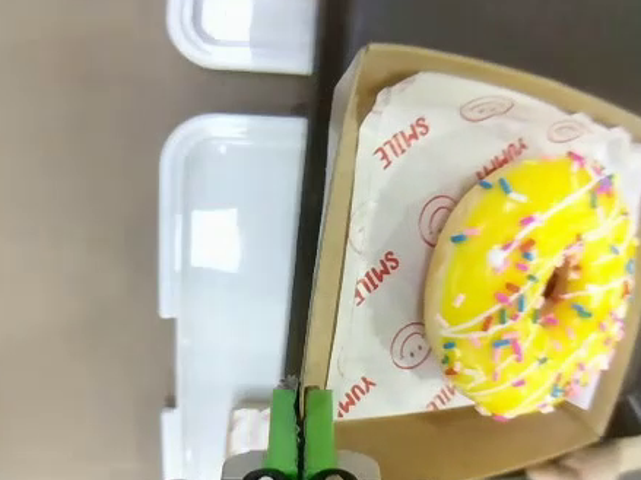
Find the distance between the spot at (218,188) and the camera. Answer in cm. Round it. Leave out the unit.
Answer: 45
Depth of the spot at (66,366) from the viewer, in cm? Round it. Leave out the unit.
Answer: 48
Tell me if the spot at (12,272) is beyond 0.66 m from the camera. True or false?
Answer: false
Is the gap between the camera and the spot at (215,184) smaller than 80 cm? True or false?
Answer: true
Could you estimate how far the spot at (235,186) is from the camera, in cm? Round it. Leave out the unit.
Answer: 46
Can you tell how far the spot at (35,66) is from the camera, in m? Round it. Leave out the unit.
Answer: 0.41
